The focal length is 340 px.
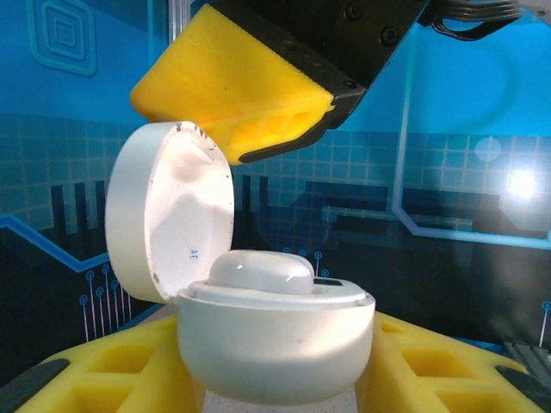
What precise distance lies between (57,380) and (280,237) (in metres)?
0.727

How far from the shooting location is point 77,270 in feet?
1.908

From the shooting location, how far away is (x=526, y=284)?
0.632 metres

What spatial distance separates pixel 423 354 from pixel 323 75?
0.093 metres

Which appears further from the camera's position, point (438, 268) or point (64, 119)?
point (438, 268)

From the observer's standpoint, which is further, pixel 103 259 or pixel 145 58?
pixel 145 58

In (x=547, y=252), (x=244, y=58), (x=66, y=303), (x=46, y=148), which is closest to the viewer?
(x=244, y=58)

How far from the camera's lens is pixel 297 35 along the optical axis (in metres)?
0.131

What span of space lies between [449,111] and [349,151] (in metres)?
0.201

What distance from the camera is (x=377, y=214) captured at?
70.2 centimetres

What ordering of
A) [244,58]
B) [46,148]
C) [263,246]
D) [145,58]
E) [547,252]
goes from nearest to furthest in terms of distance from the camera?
[244,58], [46,148], [547,252], [145,58], [263,246]

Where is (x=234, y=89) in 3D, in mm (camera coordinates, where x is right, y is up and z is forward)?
(-12, 35, 99)

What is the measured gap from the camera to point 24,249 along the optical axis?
49.2 centimetres

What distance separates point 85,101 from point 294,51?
0.572 meters

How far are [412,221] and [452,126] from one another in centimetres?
19.7

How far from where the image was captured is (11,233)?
18.61 inches

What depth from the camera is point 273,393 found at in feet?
0.191

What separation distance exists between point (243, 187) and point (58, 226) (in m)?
0.381

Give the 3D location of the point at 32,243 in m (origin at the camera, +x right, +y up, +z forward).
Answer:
(-0.368, -0.057, 0.502)

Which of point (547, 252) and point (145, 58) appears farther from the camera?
point (145, 58)

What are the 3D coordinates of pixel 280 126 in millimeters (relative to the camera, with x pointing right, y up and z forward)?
(2, 26, 110)

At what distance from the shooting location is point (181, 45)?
0.331 feet

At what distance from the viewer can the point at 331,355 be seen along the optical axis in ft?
0.195
